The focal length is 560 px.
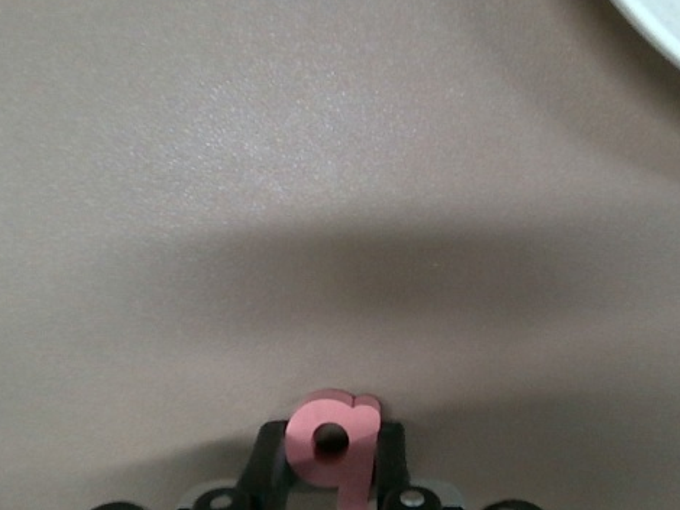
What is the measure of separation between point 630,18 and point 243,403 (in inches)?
5.51

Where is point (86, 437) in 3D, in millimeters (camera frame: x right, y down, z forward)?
(-71, 51, 161)

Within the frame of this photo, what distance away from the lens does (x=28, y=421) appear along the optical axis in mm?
161

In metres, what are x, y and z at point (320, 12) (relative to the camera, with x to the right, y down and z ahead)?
(-0.005, -0.065, 0.149)

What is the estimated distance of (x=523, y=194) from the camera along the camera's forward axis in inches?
6.00

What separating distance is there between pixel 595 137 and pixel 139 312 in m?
0.135

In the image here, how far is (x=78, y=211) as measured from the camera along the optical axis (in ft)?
0.510

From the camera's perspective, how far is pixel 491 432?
15.9 centimetres

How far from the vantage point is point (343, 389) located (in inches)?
6.24

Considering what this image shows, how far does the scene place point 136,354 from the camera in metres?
0.159

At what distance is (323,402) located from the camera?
5.96 inches

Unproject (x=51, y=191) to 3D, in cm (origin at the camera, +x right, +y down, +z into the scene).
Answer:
(-7.8, -1.7, 15.5)

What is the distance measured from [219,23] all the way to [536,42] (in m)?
0.086

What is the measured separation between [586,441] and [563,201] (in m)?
0.070

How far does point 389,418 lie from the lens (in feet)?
0.522

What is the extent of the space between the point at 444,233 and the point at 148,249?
8.2cm

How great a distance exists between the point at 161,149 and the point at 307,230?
1.78 inches

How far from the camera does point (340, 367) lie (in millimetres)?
158
